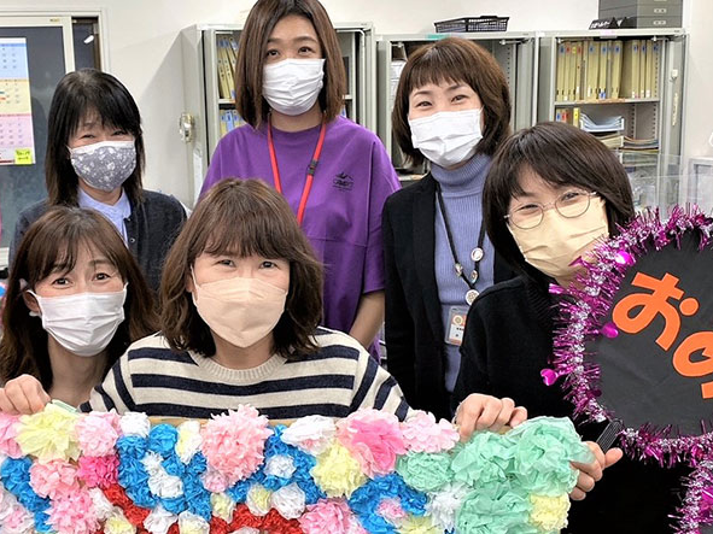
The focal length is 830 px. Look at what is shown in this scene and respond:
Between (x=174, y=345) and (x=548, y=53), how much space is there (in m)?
4.15

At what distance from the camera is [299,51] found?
2.19 metres

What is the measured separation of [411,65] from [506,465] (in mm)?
1179

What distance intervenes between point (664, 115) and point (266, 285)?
15.6 feet

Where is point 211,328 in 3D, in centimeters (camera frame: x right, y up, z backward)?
(-26, -11, -148)

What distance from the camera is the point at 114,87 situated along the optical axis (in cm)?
205

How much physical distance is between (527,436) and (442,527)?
0.19 metres

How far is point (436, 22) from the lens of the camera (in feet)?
17.2

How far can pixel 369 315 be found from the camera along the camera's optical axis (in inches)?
88.1

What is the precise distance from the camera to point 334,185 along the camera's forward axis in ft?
7.23

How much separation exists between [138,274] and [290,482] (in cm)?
72

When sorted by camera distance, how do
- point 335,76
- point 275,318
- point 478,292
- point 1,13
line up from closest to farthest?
point 275,318 < point 478,292 < point 335,76 < point 1,13

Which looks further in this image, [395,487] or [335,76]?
[335,76]

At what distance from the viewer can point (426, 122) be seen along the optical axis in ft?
6.50

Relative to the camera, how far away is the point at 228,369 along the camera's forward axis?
4.96 ft

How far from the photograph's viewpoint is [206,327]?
5.03 feet

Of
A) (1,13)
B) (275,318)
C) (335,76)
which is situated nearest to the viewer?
(275,318)

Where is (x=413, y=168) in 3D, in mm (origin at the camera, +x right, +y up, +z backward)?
(155, 276, -2348)

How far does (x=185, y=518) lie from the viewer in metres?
1.19

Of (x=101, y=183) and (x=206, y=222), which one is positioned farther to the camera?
(x=101, y=183)

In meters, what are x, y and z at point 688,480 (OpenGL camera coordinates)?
(0.45, -0.29, -1.20)

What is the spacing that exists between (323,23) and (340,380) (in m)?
1.11
